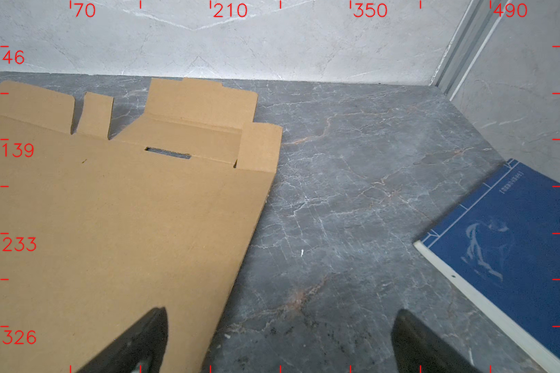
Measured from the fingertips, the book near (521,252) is 221 mm away.
